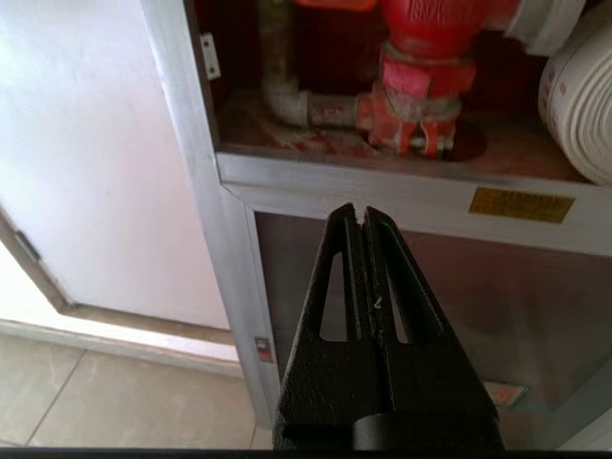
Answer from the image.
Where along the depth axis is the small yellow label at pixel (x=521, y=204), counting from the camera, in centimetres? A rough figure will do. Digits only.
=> 38
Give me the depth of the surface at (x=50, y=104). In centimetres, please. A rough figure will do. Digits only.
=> 69
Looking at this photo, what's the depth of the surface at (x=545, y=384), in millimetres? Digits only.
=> 617
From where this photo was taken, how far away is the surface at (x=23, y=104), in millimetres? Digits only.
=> 705
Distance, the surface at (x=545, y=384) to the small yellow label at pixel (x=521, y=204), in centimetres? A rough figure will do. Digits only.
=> 39
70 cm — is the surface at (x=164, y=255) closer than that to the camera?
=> no
